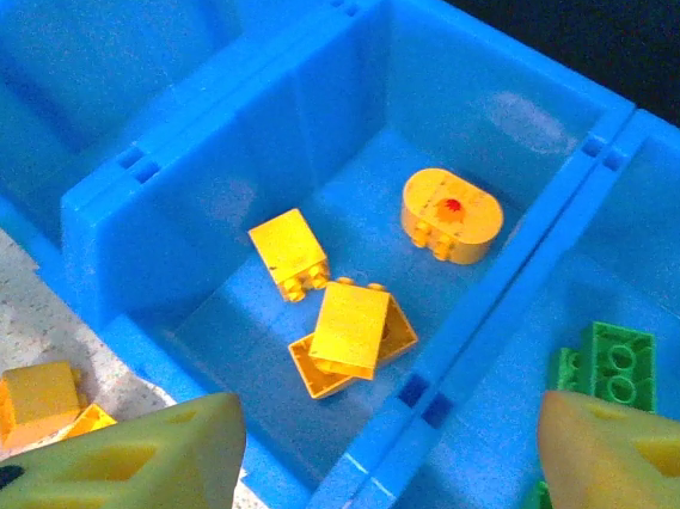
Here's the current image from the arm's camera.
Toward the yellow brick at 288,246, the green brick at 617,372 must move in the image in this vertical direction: up.
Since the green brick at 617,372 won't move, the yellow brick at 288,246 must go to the right in the image to meet it.
